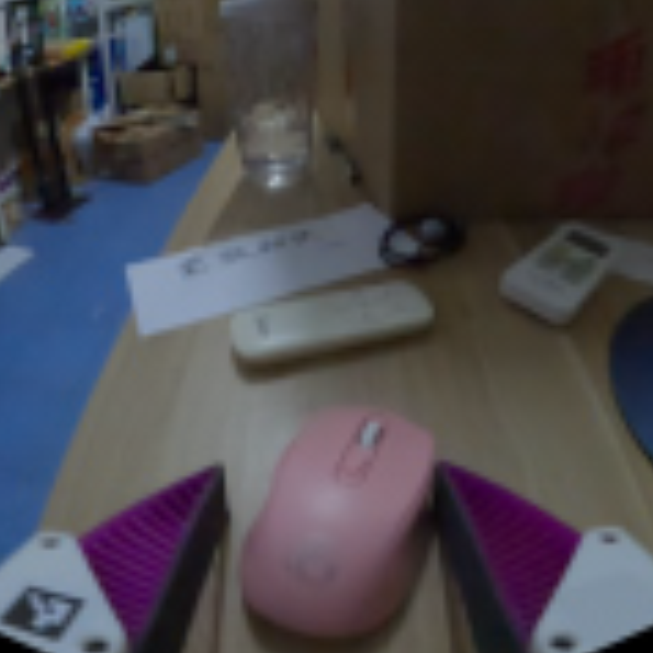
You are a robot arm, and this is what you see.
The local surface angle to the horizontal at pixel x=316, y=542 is 21°.
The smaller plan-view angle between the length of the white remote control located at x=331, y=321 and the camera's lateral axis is 16°.
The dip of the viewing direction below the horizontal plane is 40°.
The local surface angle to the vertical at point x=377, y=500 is 77°.
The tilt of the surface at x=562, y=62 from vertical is 1°.
